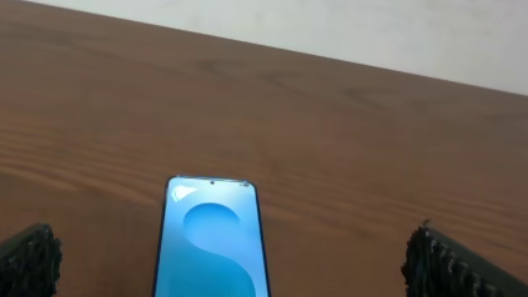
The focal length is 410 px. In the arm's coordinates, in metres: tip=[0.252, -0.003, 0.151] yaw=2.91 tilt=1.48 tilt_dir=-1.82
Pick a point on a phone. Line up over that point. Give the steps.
Phone: pixel (212, 278)
Going straight down, the gripper lands: below the picture
Error right in the picture ≈ 0.014 m
Error up in the picture ≈ 0.104 m
Picture right, in the arm's axes = (cos(yaw), sin(yaw)) = (cos(2.91), sin(2.91)) = (-0.973, 0.230)
Picture up, in the arm's axes = (-sin(yaw), cos(yaw)) = (-0.230, -0.973)
Move = error right × picture right + error up × picture up = 0.014 × (-0.973, 0.230) + 0.104 × (-0.230, -0.973) = (-0.038, -0.098) m
Target = tip + move = (0.252, -0.003) + (-0.038, -0.098) = (0.214, -0.101) m
Length of the move = √((-0.038)² + (-0.098)²) = 0.105 m
Lined up before the move (within 0.02 m)? 0.105 ≥ 0.02, so no
